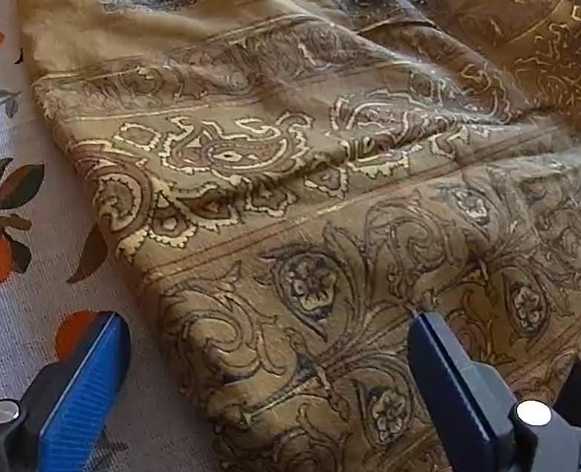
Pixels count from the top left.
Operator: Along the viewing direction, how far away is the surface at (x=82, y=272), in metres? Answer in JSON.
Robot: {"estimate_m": 0.121}
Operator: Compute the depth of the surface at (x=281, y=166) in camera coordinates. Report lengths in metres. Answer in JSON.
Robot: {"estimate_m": 0.140}
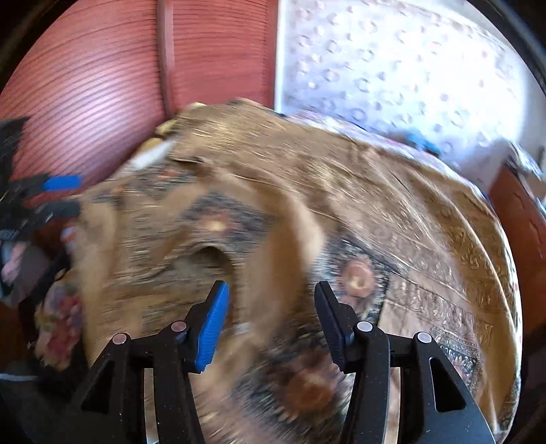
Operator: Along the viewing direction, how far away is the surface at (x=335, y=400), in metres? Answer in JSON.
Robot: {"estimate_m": 0.095}
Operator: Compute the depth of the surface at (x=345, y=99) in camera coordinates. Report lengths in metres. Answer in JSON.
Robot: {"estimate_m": 1.616}
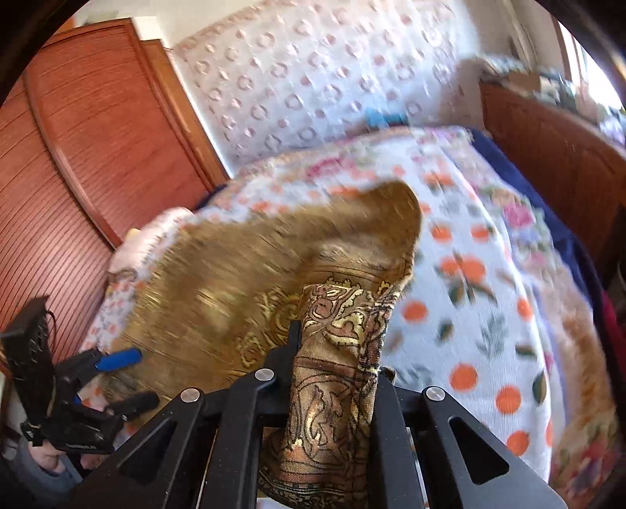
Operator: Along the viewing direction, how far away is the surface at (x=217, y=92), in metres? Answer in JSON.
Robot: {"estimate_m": 1.581}
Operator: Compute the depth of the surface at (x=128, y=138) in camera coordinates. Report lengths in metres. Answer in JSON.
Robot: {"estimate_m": 0.736}
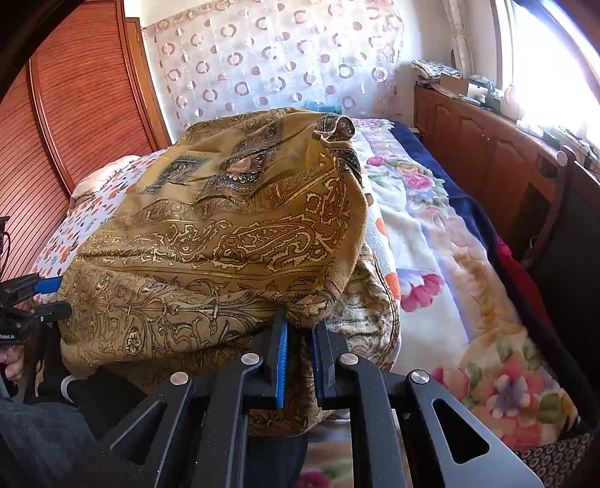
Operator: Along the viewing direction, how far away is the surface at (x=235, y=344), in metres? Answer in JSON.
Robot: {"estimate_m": 0.115}
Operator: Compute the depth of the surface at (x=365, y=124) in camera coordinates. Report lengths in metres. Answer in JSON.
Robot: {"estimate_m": 1.186}
